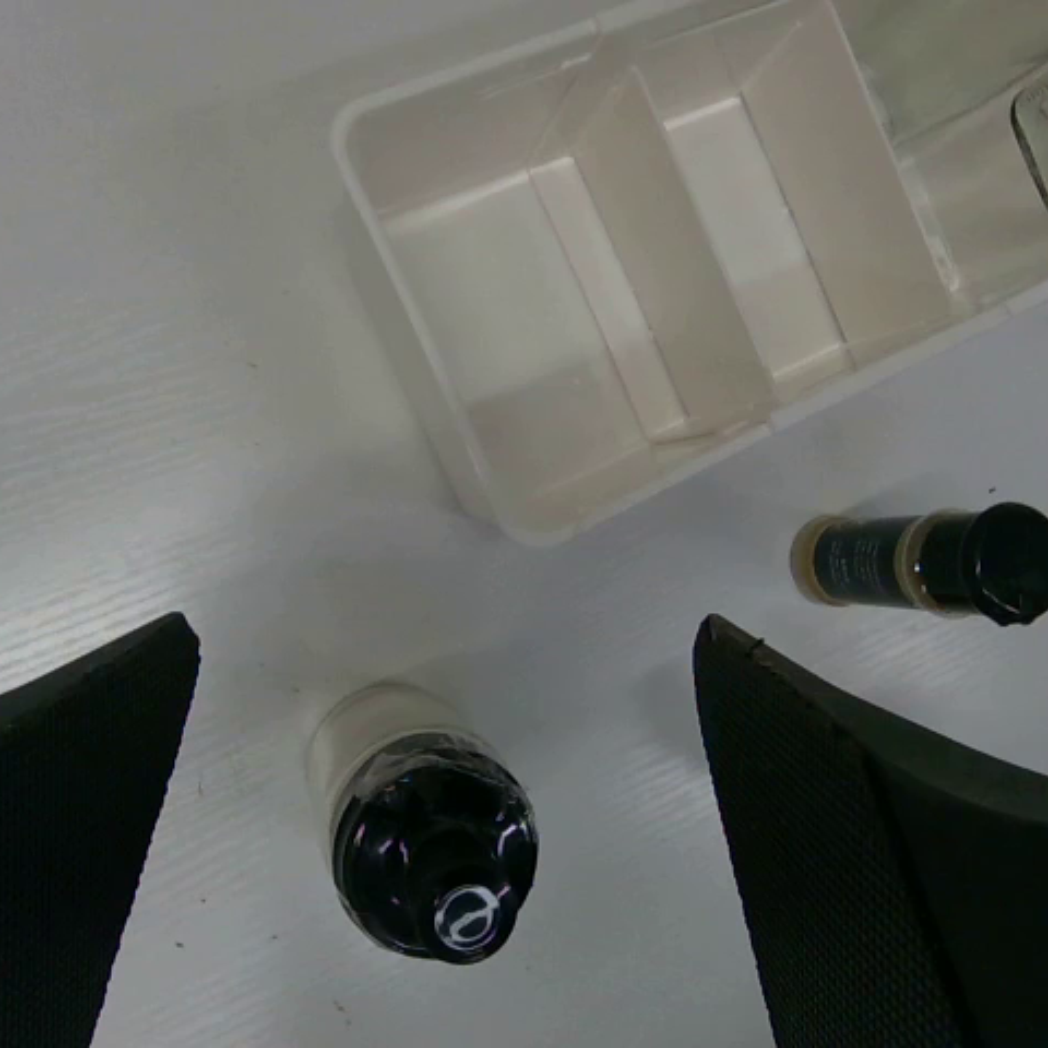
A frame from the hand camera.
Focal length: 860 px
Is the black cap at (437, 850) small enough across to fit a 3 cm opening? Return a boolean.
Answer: false
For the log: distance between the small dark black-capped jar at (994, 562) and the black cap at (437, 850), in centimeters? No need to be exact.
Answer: 21 cm
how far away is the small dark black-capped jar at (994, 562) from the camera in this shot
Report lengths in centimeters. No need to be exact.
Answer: 28 cm
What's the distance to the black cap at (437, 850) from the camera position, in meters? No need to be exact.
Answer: 0.22 m
